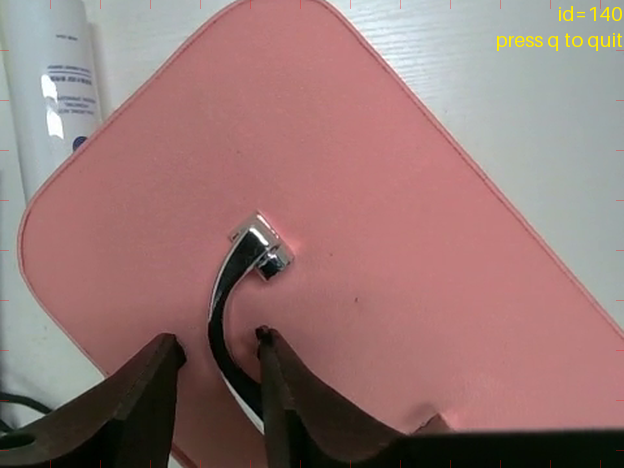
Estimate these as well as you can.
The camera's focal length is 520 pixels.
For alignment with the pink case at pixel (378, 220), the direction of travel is right.
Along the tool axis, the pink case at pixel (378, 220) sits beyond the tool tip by 0.023 m.
